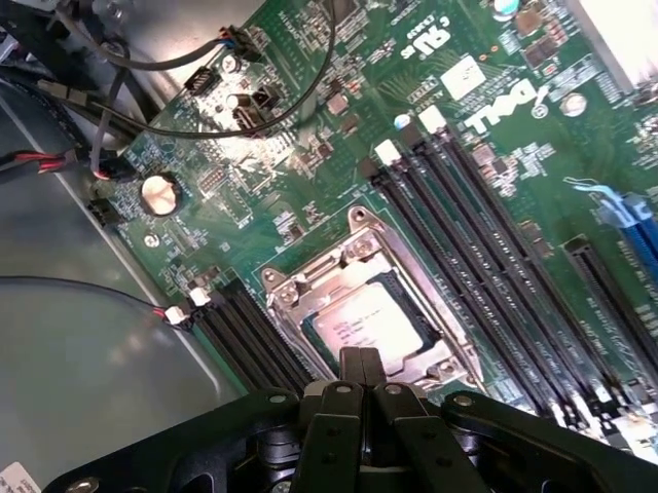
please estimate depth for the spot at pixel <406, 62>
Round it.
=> 16 cm.
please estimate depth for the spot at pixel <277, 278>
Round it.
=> 21 cm.
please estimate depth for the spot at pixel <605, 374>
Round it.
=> 17 cm.
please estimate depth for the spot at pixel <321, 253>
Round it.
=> 20 cm.
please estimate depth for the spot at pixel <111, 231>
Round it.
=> 22 cm.
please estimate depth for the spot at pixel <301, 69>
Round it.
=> 17 cm.
